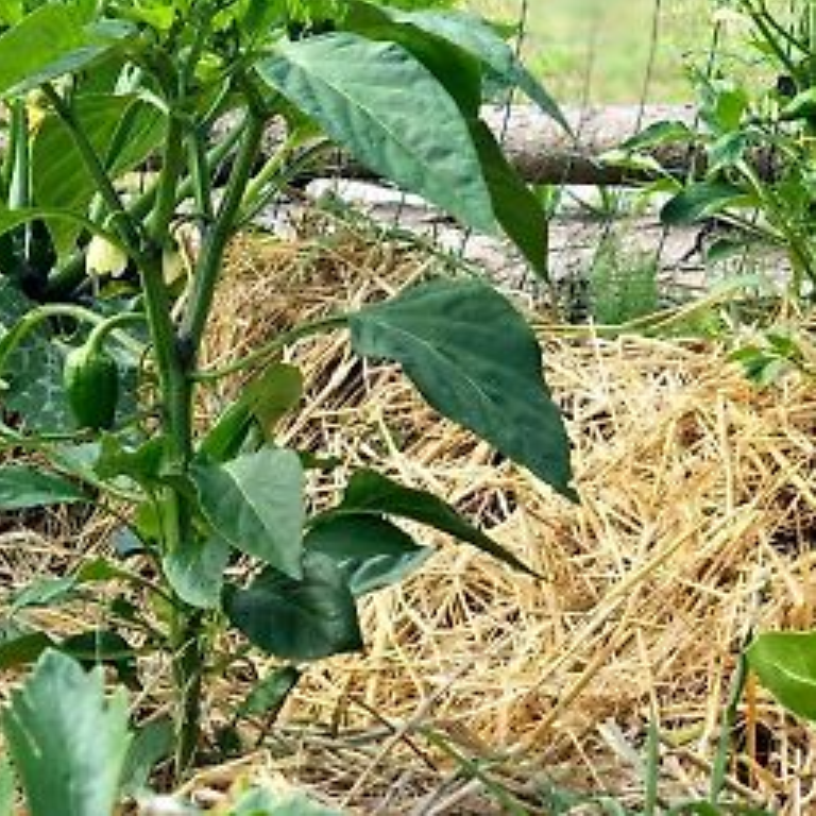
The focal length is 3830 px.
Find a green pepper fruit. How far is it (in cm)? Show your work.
Pixel: (90, 384)
Endpoints: (94, 333), (97, 428)
Apparent span = √((97 − 94)² + (428 − 333)²) = 95 px
Actual span ≈ 4.9 cm
Distance from the camera = focal length × actual span ÷ apparent span = 3830 × 4.9 ÷ 95 = 197.5 cm
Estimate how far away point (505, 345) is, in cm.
188.6
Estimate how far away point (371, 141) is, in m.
1.812
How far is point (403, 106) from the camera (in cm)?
181.9
